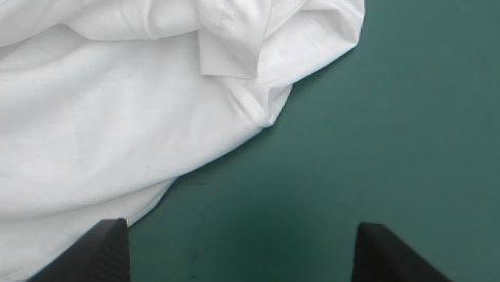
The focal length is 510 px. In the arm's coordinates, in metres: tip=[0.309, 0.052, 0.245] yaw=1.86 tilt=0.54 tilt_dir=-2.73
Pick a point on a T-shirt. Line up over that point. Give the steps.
T-shirt: at (81, 105)
Where the gripper would land: (257, 232)
Offset right in the picture ≈ -0.103 m
Offset up in the picture ≈ 0.069 m
Picture right, in the arm's axes = (cos(yaw), sin(yaw)) = (cos(1.86), sin(1.86)) = (-0.285, 0.958)
Picture up, in the arm's axes = (-sin(yaw), cos(yaw)) = (-0.958, -0.285)
Move = offset right × picture right + offset up × picture up = -0.103 × (-0.285, 0.958) + 0.069 × (-0.958, -0.285) = (-0.037, -0.118) m
Target = tip + move = (0.309, 0.052) + (-0.037, -0.118) = (0.272, -0.066) m
Distance to move = √((-0.037)² + (-0.118)²) = 0.124 m
Lined up to begin with (within 0.02 m)? 0.124 ≥ 0.02, so no
